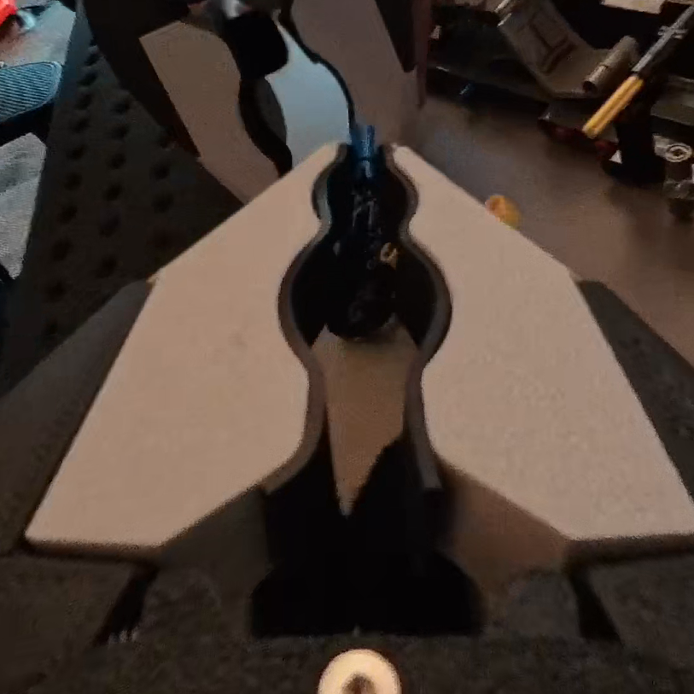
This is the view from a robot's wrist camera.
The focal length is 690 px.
Looking at the spot at 296,273 and the spot at 644,154, the camera sits closer to the spot at 296,273.
The distance from the camera to the spot at 690,123 is 20.5 centimeters.
Looking at the spot at 291,616 and the spot at 207,564, the one further back is the spot at 291,616.
